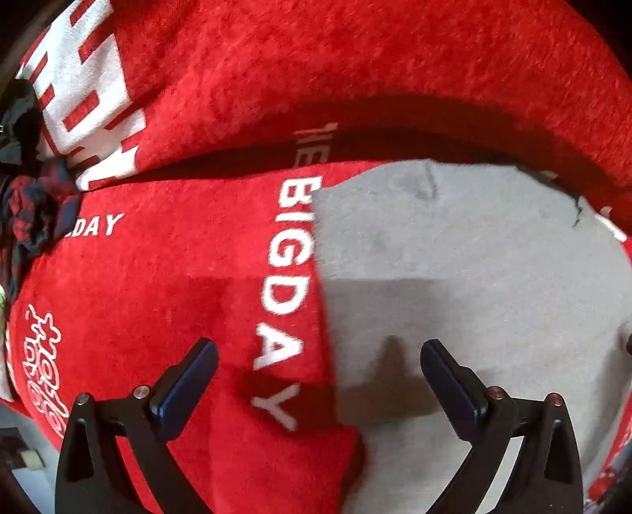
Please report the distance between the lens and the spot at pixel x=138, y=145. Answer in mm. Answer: about 200 mm
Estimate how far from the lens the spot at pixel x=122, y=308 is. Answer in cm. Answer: about 20.8 cm
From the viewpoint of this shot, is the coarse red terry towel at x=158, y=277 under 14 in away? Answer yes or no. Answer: yes
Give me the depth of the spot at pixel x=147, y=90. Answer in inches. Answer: about 6.0 in
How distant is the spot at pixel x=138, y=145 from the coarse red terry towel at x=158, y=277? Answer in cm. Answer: about 15.7 cm
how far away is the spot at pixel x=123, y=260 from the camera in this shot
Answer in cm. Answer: about 22.2 cm
